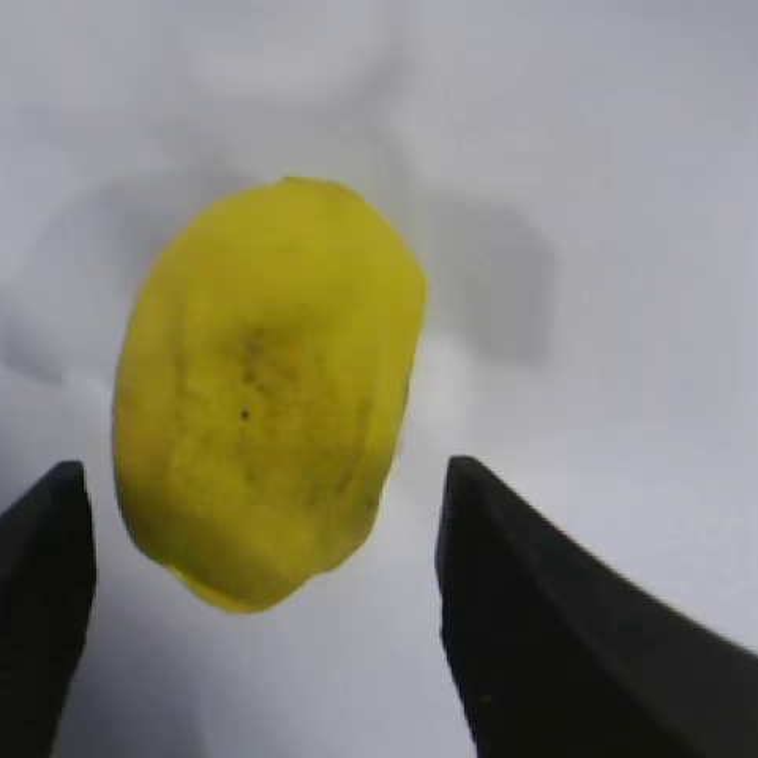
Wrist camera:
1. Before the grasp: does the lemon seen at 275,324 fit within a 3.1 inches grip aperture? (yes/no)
yes
